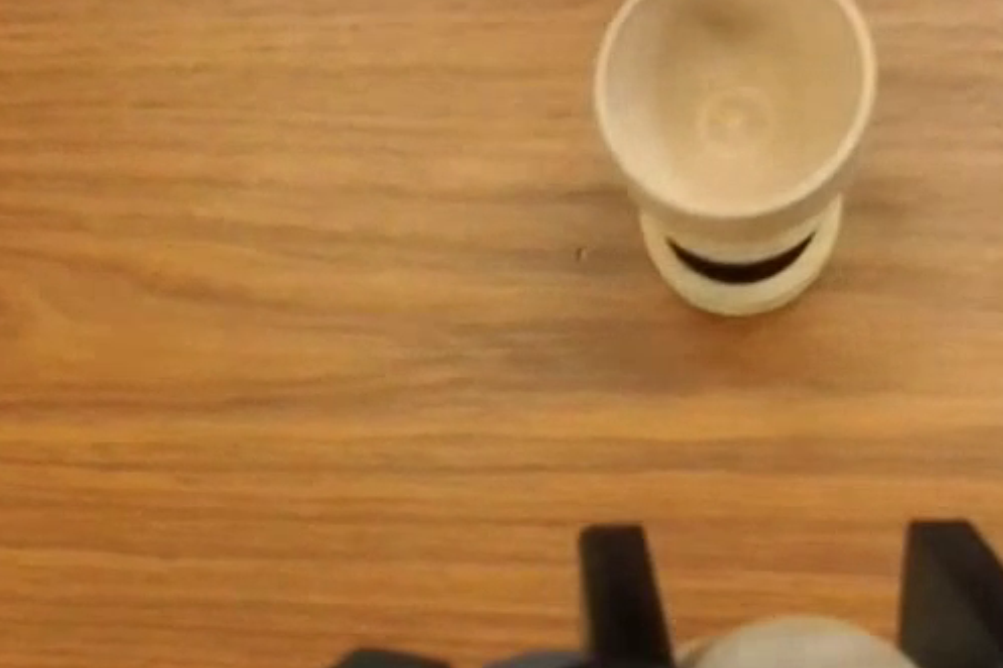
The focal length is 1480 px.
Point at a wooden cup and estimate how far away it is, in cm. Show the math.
Location: (739, 61)
Opposite edges: (595, 90), (855, 159)
Apparent size = √((855 − 595)² + (159 − 90)²) = 269 px
Actual size ≈ 4.5 cm
Depth = focal length × actual size ÷ apparent size = 1480 × 4.5 ÷ 269 = 24.8 cm
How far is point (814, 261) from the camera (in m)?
0.30
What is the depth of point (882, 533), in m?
0.30
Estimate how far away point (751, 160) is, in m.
0.25
